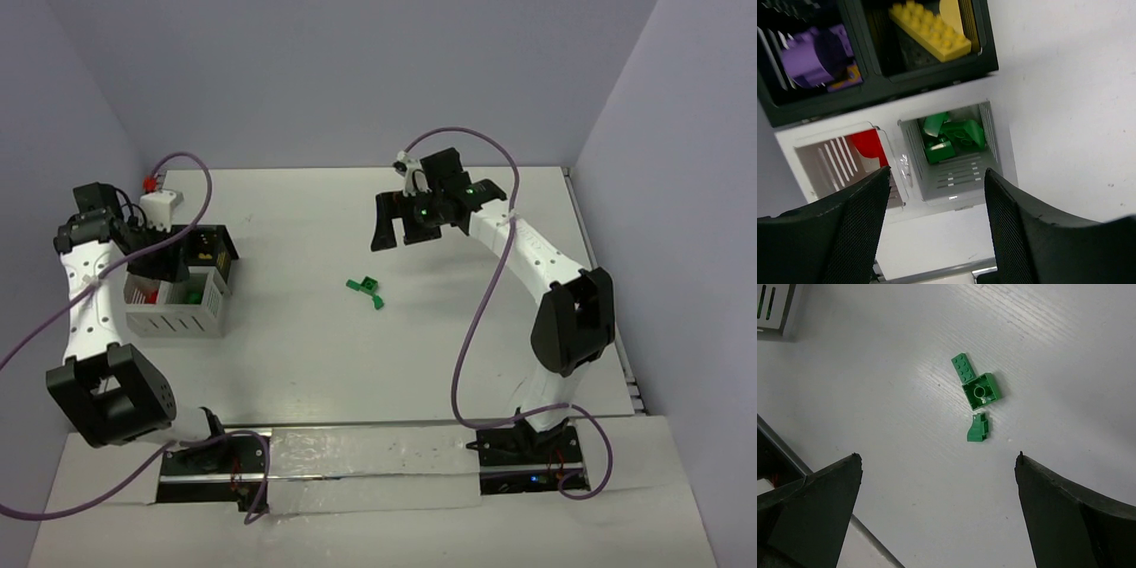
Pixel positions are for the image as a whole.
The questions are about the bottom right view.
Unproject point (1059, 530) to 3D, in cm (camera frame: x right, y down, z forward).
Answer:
(3.8, 3.5, 8.9)

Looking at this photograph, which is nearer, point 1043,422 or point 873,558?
point 1043,422

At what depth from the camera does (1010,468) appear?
315 mm

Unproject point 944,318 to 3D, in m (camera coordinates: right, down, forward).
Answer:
(-0.002, -0.128, 0.318)

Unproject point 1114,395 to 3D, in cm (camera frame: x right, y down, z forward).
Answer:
(16.1, -2.9, 25.4)

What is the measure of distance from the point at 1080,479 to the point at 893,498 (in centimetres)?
26.4

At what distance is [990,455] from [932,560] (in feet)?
0.637

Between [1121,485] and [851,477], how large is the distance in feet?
0.855

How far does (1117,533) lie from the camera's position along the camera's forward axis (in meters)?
0.058

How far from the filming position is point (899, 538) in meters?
0.420

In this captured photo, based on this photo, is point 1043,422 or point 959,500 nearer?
point 1043,422

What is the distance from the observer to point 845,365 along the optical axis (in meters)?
0.406

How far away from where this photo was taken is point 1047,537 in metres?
0.100

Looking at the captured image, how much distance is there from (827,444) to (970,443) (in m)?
0.267

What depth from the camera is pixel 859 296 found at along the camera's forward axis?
1.212ft

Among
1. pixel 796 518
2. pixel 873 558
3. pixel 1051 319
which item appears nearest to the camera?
pixel 796 518

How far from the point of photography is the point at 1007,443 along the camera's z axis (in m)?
0.312

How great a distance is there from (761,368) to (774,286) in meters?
0.189

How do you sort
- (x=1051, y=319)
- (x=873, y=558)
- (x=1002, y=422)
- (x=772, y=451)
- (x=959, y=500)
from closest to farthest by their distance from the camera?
(x=1051, y=319) < (x=1002, y=422) < (x=959, y=500) < (x=873, y=558) < (x=772, y=451)

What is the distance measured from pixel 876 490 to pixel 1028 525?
13.38 inches

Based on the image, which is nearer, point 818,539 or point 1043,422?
point 818,539

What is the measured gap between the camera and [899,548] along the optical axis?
0.425m

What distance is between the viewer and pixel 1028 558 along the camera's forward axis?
1.069ft
